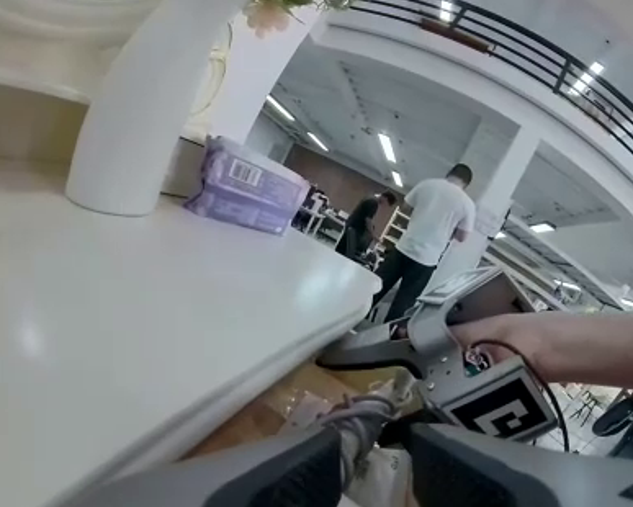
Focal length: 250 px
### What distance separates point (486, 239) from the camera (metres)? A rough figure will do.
Depth: 1.77 metres.

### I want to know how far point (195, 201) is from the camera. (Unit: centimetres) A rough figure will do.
The camera is 31 centimetres from point (195, 201).

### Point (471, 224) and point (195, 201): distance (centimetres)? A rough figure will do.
It comes to 177 centimetres.

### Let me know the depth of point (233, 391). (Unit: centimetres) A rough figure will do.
About 10 centimetres from the camera.

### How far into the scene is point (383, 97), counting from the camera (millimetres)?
Close to 3143 millimetres.

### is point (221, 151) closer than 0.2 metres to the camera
Nope.

